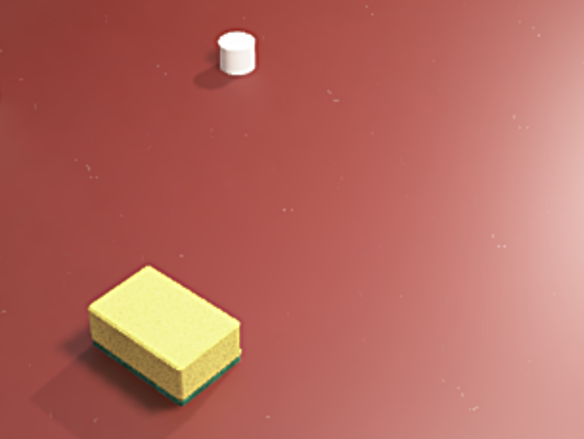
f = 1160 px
Measured from the camera, the spot at pixel column 234, row 334 is 873 mm away.
Measured from the camera, the cylinder seen at column 236, row 54 is 1211 mm away.
Measured from the camera, the sponge seen at column 165, row 336 is 860 mm away.
Measured from the camera, the spot at pixel column 209, row 359 is 860 mm away.
Measured from the camera, the spot at pixel column 437, row 370 is 892 mm away.
Measured from the camera, the spot at pixel column 232, row 257 is 993 mm away.
Of the spot at pixel column 299, row 79 and the spot at pixel column 140, row 323, the camera is closer to the spot at pixel column 140, row 323.
